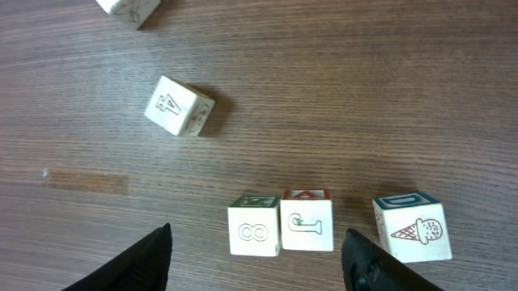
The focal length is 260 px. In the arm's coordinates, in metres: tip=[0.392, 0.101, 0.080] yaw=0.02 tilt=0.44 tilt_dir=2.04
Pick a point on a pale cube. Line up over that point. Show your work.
Pale cube: pixel (254, 237)
Where the gripper would land: (280, 196)
Gap right in the picture ≈ -0.013 m
Gap up in the picture ≈ -0.023 m
Picture right, in the arm's axes = (cos(yaw), sin(yaw)) = (cos(0.02), sin(0.02)) = (1.000, 0.020)
Picture up, in the arm's axes = (-sin(yaw), cos(yaw)) = (-0.020, 1.000)
Move = gap right × picture right + gap up × picture up = -0.013 × (1.000, 0.020) + (-0.023) × (-0.020, 1.000) = (-0.013, -0.023) m
Goal = tip + move = (0.392, 0.101) + (-0.013, -0.023) = (0.379, 0.078) m
Distance to move = √((-0.013)² + (-0.023)²) = 0.026 m
Lined up before the move (within 0.02 m)? 0.026 ≥ 0.02, so no
